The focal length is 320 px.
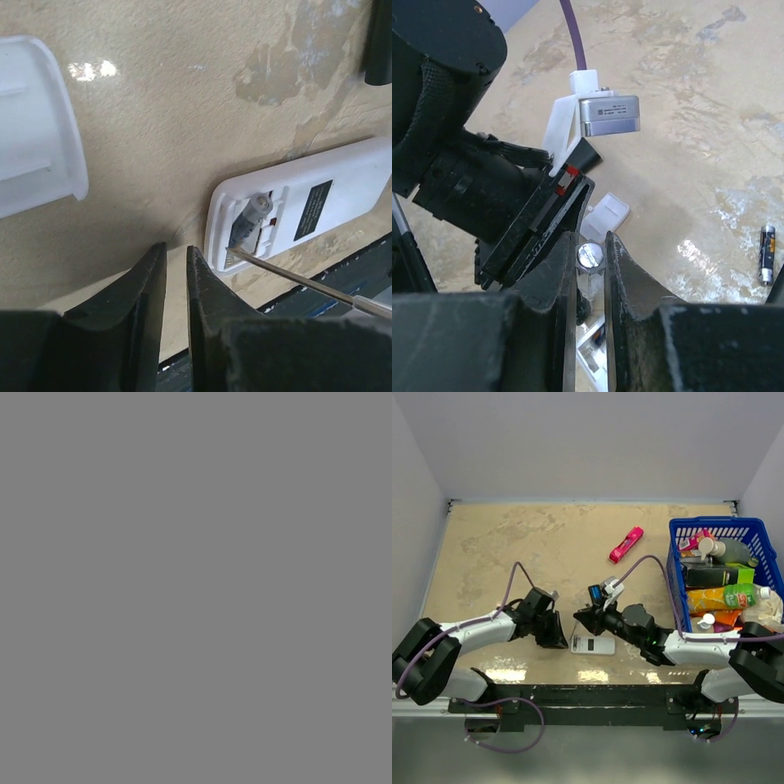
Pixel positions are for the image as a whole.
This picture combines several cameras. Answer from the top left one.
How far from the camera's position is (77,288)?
0.135 m

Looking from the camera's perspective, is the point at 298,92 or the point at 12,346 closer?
the point at 12,346

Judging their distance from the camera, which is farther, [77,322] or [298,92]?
[298,92]

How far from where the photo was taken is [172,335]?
0.665ft

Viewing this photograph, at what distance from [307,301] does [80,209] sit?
9.79 inches

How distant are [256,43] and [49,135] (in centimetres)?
7.9

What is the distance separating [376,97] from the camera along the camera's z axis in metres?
0.177

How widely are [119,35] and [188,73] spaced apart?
0.026m

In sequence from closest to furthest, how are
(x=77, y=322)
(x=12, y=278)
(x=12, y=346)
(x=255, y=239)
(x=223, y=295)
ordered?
(x=12, y=346), (x=77, y=322), (x=223, y=295), (x=12, y=278), (x=255, y=239)

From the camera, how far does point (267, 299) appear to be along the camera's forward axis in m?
0.253

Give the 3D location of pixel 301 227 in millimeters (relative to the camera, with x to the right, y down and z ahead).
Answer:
(58, 17, 176)

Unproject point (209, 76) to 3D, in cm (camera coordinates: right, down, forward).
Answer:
(0.5, -4.2, 11.3)

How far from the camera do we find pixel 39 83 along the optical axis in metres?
0.083

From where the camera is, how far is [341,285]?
1.045 feet

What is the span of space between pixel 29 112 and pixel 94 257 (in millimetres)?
66

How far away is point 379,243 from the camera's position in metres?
0.322

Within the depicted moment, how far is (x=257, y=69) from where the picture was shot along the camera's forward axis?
122mm
